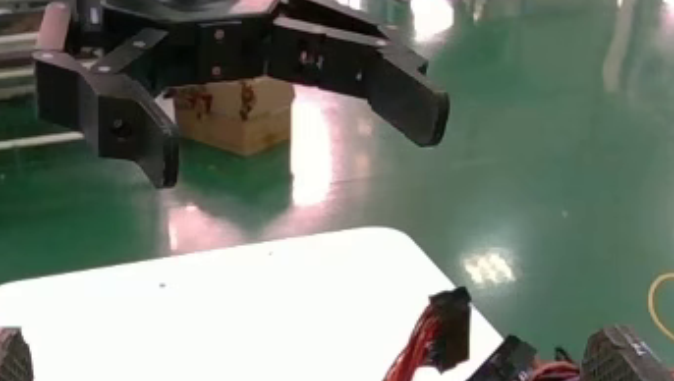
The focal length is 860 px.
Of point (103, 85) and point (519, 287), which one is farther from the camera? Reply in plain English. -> Point (519, 287) is farther.
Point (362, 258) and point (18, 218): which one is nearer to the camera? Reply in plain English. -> Point (362, 258), I think.
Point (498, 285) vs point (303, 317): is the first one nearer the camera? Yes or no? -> no
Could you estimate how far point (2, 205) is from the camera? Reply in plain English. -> 2.35 m, roughly.
